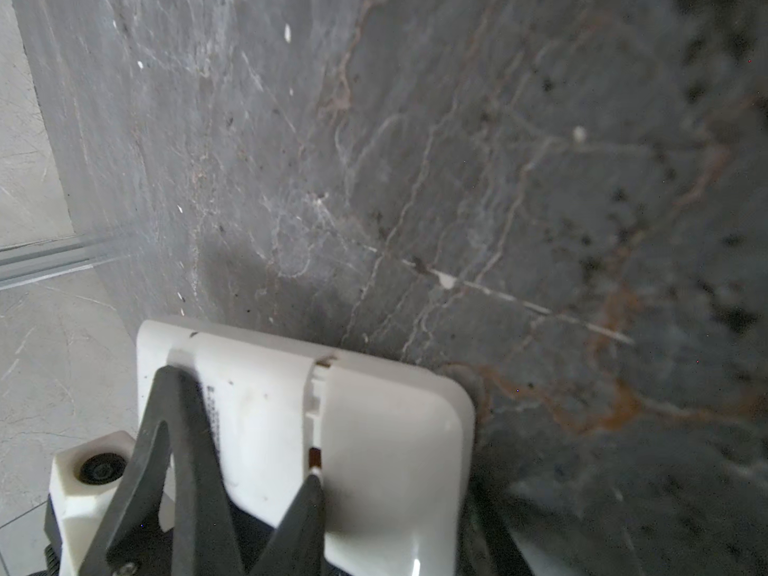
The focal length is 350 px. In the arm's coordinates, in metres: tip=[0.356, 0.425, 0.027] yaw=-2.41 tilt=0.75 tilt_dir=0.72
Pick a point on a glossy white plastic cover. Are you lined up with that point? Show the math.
Glossy white plastic cover: at (293, 397)
Where the gripper would land if it went straight down: (393, 494)
Gap right in the picture ≈ -0.026 m
Gap up in the picture ≈ 0.022 m
Picture right, in the arm's axes = (cos(yaw), sin(yaw)) = (cos(-2.41), sin(-2.41)) = (-0.744, -0.668)
Picture up, in the arm's axes = (-sin(yaw), cos(yaw)) = (0.668, -0.744)
Move = gap right · picture right + gap up · picture up = -0.026 · (-0.744, -0.668) + 0.022 · (0.668, -0.744) = (0.034, 0.001) m
New position = tip + move = (0.356, 0.425) + (0.034, 0.001) = (0.390, 0.426) m
Distance to move = √(0.034² + 0.001²) = 0.034 m
Lined up (within 0.02 m)? 0.034 ≥ 0.02, so no
